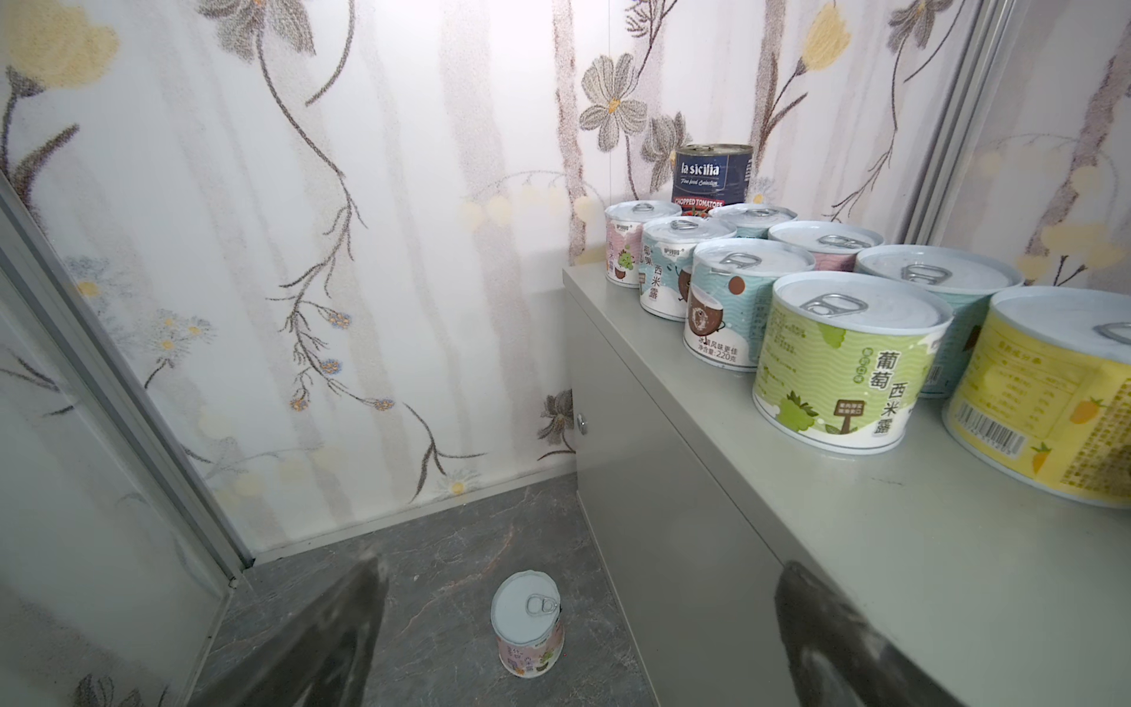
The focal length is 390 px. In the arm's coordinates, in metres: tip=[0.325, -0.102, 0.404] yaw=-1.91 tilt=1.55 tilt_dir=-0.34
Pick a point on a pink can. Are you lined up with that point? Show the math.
Pink can: pixel (528, 600)
Going straight down, the gripper lands at: (582, 691)
Offset right in the picture ≈ -0.064 m
Offset up in the picture ≈ 0.200 m
Picture right, in the arm's axes = (cos(yaw), sin(yaw)) = (cos(-1.91), sin(-1.91)) = (-0.333, -0.943)
Picture up, in the arm's axes = (-sin(yaw), cos(yaw)) = (0.943, -0.333)
Move = offset right × picture right + offset up × picture up = -0.064 × (-0.333, -0.943) + 0.200 × (0.943, -0.333) = (0.210, -0.006) m
New position = tip + move = (0.325, -0.102) + (0.210, -0.006) = (0.535, -0.108) m
Length of the move = √(0.210² + (-0.006)²) = 0.210 m
Lined up (within 0.02 m)? 0.210 ≥ 0.02, so no
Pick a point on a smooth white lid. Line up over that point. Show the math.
Smooth white lid: pixel (901, 310)
Going straight down, the gripper lands at: (582, 691)
Offset right in the picture ≈ 0.155 m
Offset up in the picture ≈ 0.111 m
Picture right, in the arm's axes = (cos(yaw), sin(yaw)) = (cos(-1.91), sin(-1.91)) = (-0.333, -0.943)
Picture up, in the arm's axes = (-sin(yaw), cos(yaw)) = (0.943, -0.333)
Move = offset right × picture right + offset up × picture up = 0.155 × (-0.333, -0.943) + 0.111 × (0.943, -0.333) = (0.053, -0.183) m
New position = tip + move = (0.325, -0.102) + (0.053, -0.183) = (0.378, -0.285) m
Length of the move = √(0.053² + (-0.183)²) = 0.191 m
Lined up to begin with (within 0.02 m)? 0.191 ≥ 0.02, so no
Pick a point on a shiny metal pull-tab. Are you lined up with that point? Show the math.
Shiny metal pull-tab: pixel (830, 305)
Going straight down, the gripper lands at: (582, 691)
Offset right in the picture ≈ 0.125 m
Offset up in the picture ≈ 0.117 m
Picture right, in the arm's axes = (cos(yaw), sin(yaw)) = (cos(-1.91), sin(-1.91)) = (-0.333, -0.943)
Picture up, in the arm's axes = (-sin(yaw), cos(yaw)) = (0.943, -0.333)
Move = offset right × picture right + offset up × picture up = 0.125 × (-0.333, -0.943) + 0.117 × (0.943, -0.333) = (0.069, -0.157) m
New position = tip + move = (0.325, -0.102) + (0.069, -0.157) = (0.394, -0.259) m
Length of the move = √(0.069² + (-0.157)²) = 0.171 m
Lined up (within 0.02 m)? 0.171 ≥ 0.02, so no
